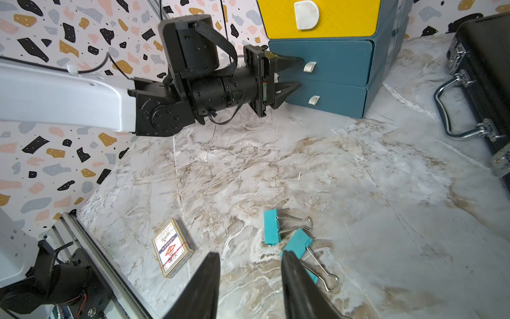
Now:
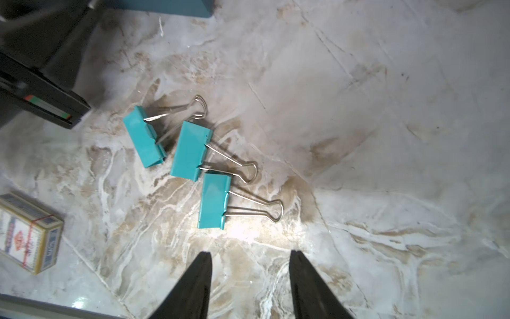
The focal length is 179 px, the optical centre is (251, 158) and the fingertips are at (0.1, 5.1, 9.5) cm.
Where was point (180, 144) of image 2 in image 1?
[291, 240]
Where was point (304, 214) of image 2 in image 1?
out of view
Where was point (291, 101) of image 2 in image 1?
[373, 247]
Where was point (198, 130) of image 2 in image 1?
[305, 236]
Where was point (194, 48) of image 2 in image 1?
[314, 192]
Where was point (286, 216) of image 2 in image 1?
out of view
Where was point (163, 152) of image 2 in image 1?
[279, 239]
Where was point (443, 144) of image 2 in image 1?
out of view
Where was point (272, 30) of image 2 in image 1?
[365, 201]
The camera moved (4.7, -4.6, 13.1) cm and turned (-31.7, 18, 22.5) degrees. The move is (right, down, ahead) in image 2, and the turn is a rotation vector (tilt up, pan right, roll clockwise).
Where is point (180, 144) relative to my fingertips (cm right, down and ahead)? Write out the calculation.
Match in image 1: (291, 240)
Lens distortion: small
Corrected for the turn = (291, 240) rotated by (31.7, -18, -22.5) degrees = (240, 128)
Shift in x = 240 - 180 = 60 px
Pixels from centre = 240 - 251 = -11 px
Depth = (focal length * move right - pixels from centre * move ahead) / shift = (179 * 4.7 - (-11) * 13.1) / 60 = (841.3 - (-144.1)) / 60 = 985.4 / 60 = 16.4 cm
Right of the camera = (x - centre x) * depth / focal length = (180 - 251) * 16.4 / 179 = -6.5 cm
Down from the camera = (y - centre y) * depth / focal length = (144 - 158) * 16.4 / 179 = -1.3 cm
Offset = (right, down, depth) - fingertips = (-6.5, -1.3, 16.4) - (0.1, 5.1, 9.5) = (-6.6, -6.4, 6.9) cm
If I closed now, would that point be between the fingertips? no
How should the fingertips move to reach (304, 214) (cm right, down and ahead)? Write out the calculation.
Match in image 1: out of view, so can't triangulate
Depth by eye: about 16.9 cm
Right of the camera: about 5.0 cm
Down from the camera: about 4.9 cm
Offset = (right, down, depth) - fingertips = (5.0, 4.9, 16.9) - (0.1, 5.1, 9.5) = (4.9, -0.2, 7.4) cm
If I closed now, would that point be between the fingertips? no
